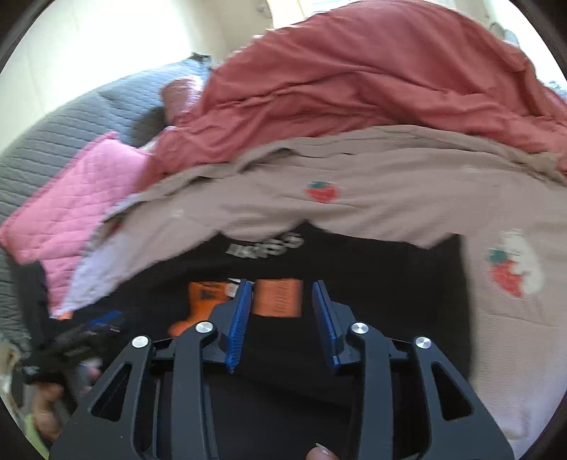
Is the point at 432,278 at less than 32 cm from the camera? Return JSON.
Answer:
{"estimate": true}
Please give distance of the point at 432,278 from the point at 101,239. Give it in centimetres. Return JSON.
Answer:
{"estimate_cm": 73.2}
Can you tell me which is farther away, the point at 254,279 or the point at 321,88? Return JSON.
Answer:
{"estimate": "point at 321,88"}
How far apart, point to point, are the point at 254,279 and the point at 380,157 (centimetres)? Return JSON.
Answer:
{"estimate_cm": 29.7}
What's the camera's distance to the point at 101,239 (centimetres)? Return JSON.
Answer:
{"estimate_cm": 47.0}
